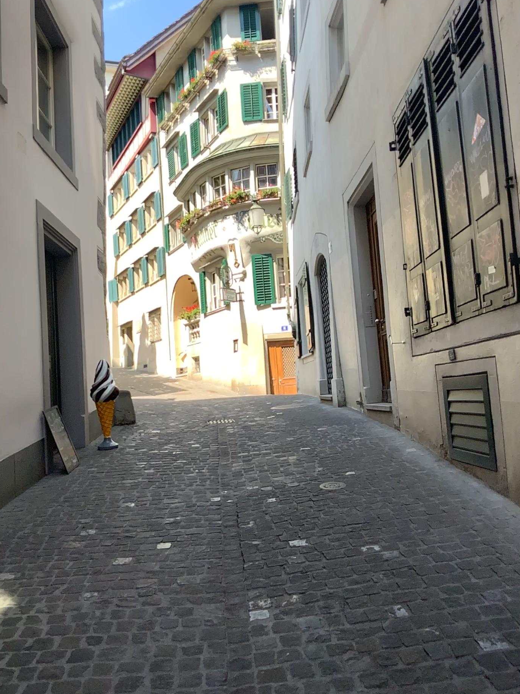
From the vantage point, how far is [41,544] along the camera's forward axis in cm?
355

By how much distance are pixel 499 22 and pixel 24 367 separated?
13.5 feet

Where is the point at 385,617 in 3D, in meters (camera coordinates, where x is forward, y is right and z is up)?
(2.46, 0.51, -1.09)

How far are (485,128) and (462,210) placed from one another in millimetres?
623

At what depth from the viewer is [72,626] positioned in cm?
255

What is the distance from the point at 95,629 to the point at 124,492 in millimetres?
2039

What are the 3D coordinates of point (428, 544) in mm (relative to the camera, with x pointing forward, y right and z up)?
(3153, 874, -1021)

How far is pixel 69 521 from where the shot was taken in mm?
3931

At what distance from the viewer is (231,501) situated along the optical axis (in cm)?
421

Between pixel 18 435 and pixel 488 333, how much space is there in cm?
357

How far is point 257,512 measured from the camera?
3933 mm

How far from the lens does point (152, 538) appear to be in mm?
3564

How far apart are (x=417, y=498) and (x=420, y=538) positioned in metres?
0.67

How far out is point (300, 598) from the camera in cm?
270

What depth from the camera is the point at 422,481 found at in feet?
13.9

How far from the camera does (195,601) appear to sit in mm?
2747

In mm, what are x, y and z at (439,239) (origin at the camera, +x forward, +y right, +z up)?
(4539, 1346, 806)

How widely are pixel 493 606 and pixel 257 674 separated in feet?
3.30
